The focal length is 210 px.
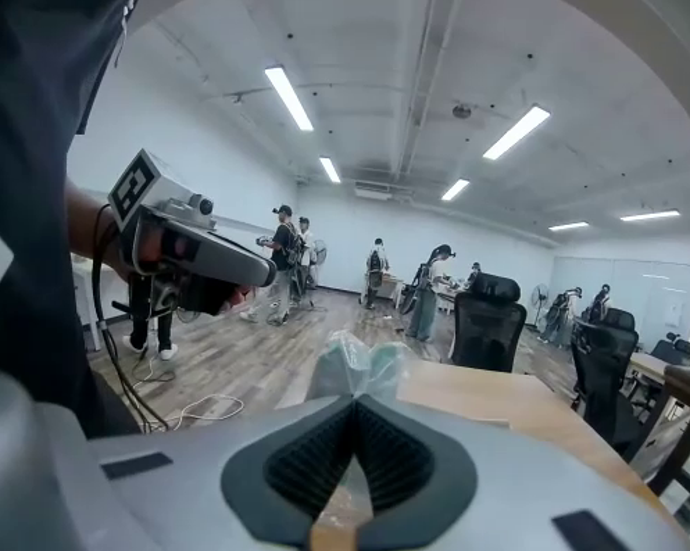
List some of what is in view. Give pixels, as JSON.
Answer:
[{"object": "packet", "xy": [354, 362]}]

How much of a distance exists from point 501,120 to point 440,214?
2.965 metres

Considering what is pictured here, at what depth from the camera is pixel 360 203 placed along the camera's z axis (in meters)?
5.527

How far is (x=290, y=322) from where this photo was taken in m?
2.994

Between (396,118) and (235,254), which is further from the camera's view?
(396,118)

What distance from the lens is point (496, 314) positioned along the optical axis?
46.79 inches

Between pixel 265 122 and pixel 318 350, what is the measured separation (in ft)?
12.816

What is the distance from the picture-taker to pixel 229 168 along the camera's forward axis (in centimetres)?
318.5

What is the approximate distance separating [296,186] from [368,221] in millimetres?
2250

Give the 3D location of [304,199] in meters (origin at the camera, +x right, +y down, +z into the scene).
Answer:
(-1.137, -2.155, 5.739)

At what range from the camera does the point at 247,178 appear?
145.02 inches

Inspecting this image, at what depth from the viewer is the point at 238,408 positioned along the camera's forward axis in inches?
47.28

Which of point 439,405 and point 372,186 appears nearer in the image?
point 439,405

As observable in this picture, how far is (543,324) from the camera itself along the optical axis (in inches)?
161.90

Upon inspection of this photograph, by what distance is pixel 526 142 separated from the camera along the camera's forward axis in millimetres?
2521

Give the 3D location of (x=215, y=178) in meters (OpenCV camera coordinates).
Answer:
(-2.069, -1.577, 2.958)

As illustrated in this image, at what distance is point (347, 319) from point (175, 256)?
11.510ft

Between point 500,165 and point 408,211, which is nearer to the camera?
point 500,165
